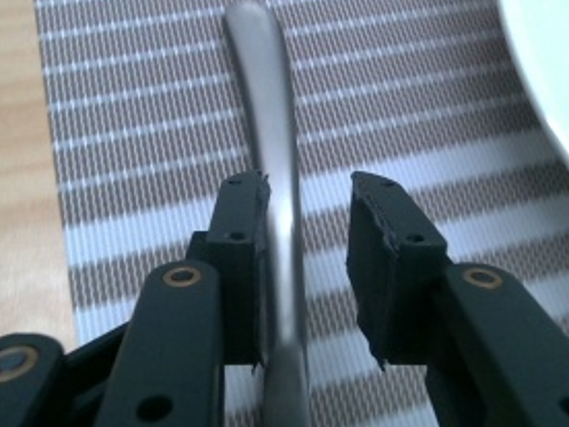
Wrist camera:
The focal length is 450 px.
Tell me how far into the scene the striped placemat at (151,93) sits, measured from the camera. Report lengths in inches. Reply in plain English.
I'd say 5.4in.
is the camera less than 10in away from the point at (499,102)
Yes or no?
Yes
What is the distance between the camera and the point at (205,106), in inches? Reply in plain English.
Its depth is about 5.4in.
What's the camera depth reading for the silver utensil handle at (264,124), in inches? Reply in plain English.
5.2in or so.
Estimate how far from the lens the point at (499,36) is. Report lengths in inches. Reply in plain English.
Around 6.2in.
Of the point at (421,207) and the point at (299,409), is the latter farther from the camera? Yes or no?
No
Tell me the distance from the camera to the point at (141,71). Report lengths in inches. Reply in plain English.
Roughly 5.5in from the viewpoint.
Has the point at (409,62) got more than 10in of space between it and the camera? Yes or no?
No
